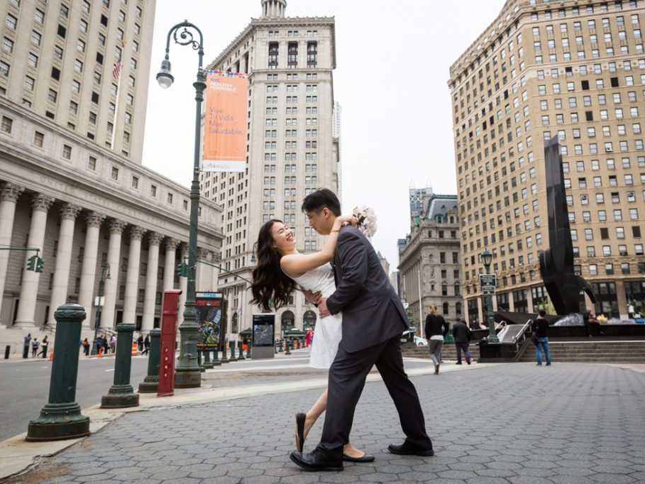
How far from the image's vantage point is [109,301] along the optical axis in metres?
46.1

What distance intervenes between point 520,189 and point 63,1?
67929mm

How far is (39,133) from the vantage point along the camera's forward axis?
40.9 meters

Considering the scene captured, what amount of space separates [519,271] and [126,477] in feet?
244

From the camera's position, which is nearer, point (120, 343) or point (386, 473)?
point (386, 473)

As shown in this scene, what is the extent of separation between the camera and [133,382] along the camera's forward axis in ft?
40.6

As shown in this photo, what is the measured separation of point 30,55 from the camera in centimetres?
4652

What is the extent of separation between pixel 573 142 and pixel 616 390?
71.4 m

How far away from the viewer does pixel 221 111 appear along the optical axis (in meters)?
13.0

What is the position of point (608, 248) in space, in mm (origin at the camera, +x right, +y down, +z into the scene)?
(42511, 1010, 63231)

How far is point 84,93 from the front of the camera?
51.6 metres

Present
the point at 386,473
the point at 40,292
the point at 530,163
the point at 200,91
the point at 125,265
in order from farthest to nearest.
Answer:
the point at 530,163, the point at 125,265, the point at 40,292, the point at 200,91, the point at 386,473

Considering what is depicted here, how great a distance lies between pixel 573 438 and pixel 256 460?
286 cm

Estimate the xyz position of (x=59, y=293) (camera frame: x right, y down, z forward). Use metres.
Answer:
(-24.41, 4.79, 41.00)

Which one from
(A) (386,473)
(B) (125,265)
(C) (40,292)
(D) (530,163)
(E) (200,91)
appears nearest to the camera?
(A) (386,473)

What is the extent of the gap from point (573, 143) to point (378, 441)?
7638 centimetres

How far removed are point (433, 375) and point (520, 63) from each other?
75.9 metres

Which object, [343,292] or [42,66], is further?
[42,66]

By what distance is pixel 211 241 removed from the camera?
62804mm

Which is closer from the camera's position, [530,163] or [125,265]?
[125,265]

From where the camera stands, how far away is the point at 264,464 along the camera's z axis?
3.31 m

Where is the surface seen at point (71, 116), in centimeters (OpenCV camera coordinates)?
(-2856, -1425, 5012)

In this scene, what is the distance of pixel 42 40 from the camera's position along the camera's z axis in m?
47.6
